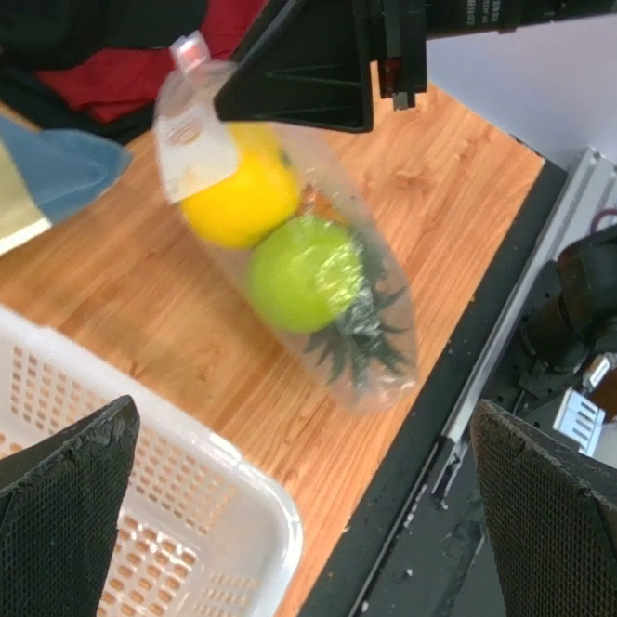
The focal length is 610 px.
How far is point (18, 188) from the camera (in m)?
0.429
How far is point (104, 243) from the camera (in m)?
0.512
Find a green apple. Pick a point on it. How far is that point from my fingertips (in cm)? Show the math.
Where the fingertips would meet: pixel (303, 417), depth ≈ 14.9 cm
Green apple: pixel (305, 271), depth ≈ 38.3 cm
Ahead = object depth - fingertip depth = 38.3 - 14.9 = 23.4 cm
Right of the fingertips ≈ 0.0 cm
Down from the fingertips ≈ -6.2 cm
Total distance = √(ahead² + right² + down²) = √(23.4² + 0.0² + (-6.2)²) = 24.2 cm
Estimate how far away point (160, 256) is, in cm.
52.2
